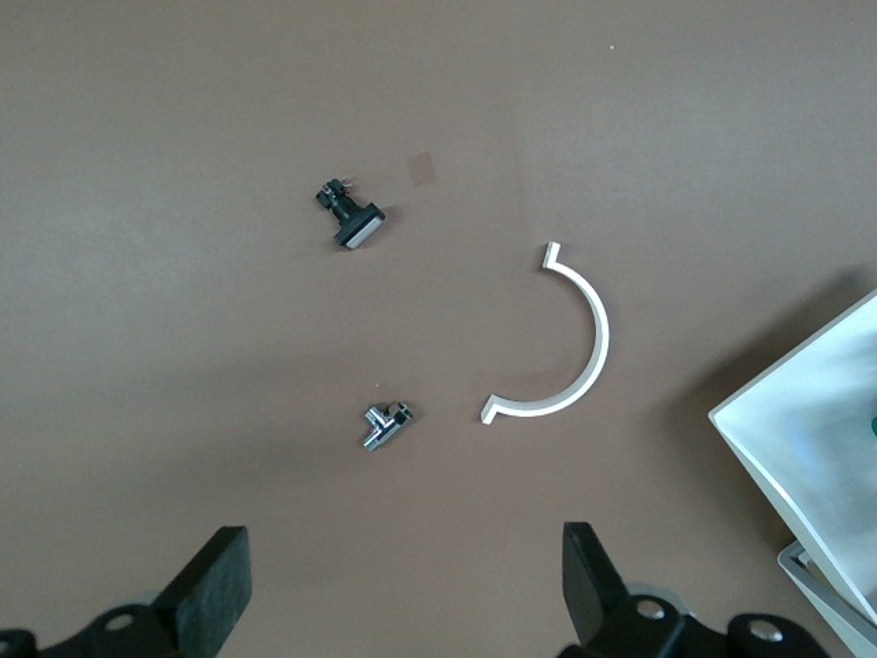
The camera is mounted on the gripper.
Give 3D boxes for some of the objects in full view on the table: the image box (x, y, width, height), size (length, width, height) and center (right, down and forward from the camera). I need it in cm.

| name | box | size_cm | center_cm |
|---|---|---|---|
| metal tee fitting | [363, 402, 49, 49] | [6.0, 3.4, 1.8] | [-5.9, 9.7, 55.5] |

